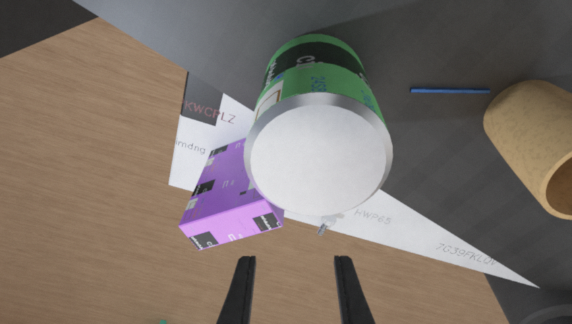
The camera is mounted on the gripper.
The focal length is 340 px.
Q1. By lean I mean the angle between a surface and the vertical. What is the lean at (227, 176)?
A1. approx. 0 deg

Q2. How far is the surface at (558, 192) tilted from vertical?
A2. approx. 1 deg

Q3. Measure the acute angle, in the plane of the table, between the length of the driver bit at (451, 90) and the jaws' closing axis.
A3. approx. 1 deg

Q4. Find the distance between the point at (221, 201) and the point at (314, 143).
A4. approx. 9.1 centimetres

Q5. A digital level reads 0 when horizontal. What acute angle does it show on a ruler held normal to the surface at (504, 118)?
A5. approx. 3 deg

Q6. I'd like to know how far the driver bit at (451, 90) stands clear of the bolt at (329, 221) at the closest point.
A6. approx. 13.5 centimetres

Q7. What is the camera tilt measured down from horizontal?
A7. approx. 56 deg

